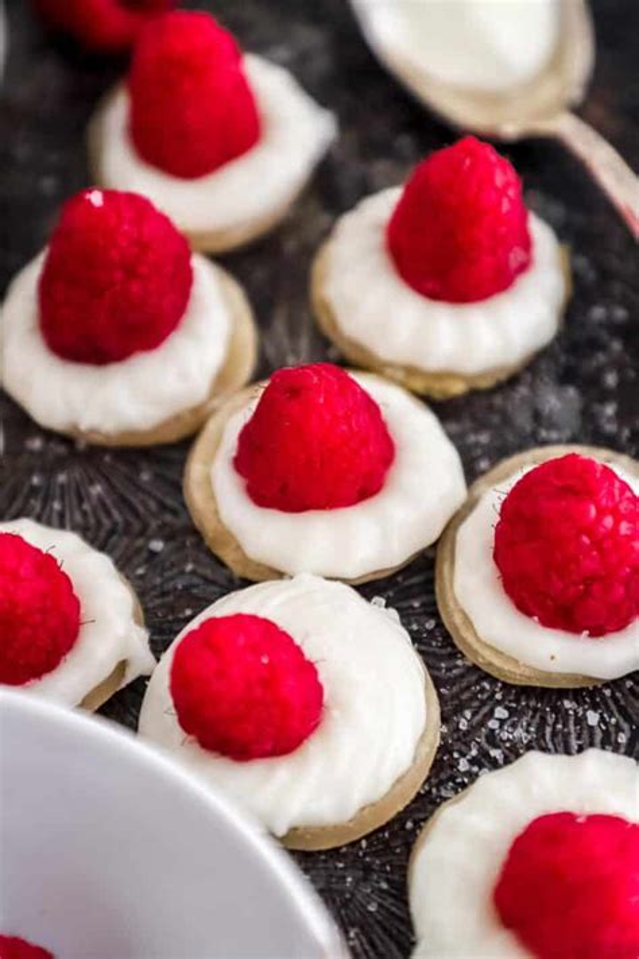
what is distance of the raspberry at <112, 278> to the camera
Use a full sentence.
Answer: From the lens, the raspberry at <112, 278> is about 27.9 centimetres away.
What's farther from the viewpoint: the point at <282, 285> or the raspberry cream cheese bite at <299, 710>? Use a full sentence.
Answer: Comparing the point at <282, 285> with the raspberry cream cheese bite at <299, 710>, the object at greater depth is the point at <282, 285>.
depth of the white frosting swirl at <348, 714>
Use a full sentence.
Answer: The z-distance from the camera to the white frosting swirl at <348, 714> is 25.4 centimetres.
